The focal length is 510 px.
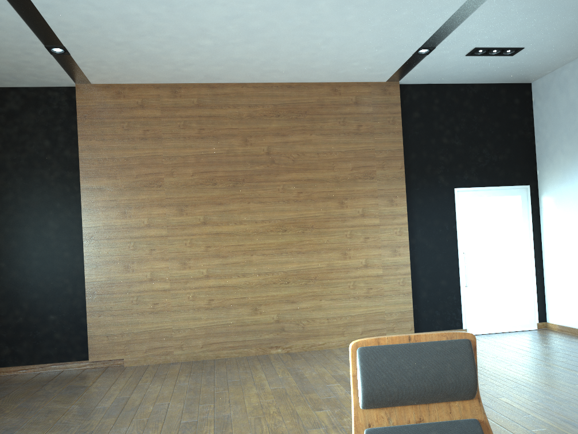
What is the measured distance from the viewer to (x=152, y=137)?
682 cm

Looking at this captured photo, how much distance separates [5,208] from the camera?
21.6 ft

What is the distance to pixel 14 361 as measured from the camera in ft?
21.2

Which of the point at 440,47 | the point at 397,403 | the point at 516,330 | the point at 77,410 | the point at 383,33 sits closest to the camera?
the point at 397,403

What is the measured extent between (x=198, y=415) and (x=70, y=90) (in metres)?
4.69

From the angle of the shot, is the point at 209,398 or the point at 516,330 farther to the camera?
the point at 516,330

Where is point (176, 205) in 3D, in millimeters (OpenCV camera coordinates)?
(-1505, -147, 6799)

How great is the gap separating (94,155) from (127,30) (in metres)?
2.01

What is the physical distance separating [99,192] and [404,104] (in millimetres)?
4436

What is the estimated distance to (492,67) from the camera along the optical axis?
700 cm

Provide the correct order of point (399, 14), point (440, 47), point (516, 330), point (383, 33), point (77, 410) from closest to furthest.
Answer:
point (77, 410), point (399, 14), point (383, 33), point (440, 47), point (516, 330)

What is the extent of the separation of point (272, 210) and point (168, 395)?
9.40 feet

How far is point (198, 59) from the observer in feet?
20.1

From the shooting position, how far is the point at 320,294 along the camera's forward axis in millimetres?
6994

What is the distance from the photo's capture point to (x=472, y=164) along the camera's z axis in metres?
7.57

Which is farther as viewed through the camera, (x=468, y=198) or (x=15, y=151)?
(x=468, y=198)

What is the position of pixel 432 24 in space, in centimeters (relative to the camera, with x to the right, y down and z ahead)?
(153, -205, 554)

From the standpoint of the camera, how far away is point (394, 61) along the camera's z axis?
21.6ft

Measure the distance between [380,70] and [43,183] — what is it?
15.4 feet

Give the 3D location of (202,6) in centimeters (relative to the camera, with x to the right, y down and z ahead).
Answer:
(-81, -196, 485)

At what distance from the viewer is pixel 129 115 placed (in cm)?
679

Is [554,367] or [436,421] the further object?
[554,367]

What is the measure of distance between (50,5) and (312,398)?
431 centimetres
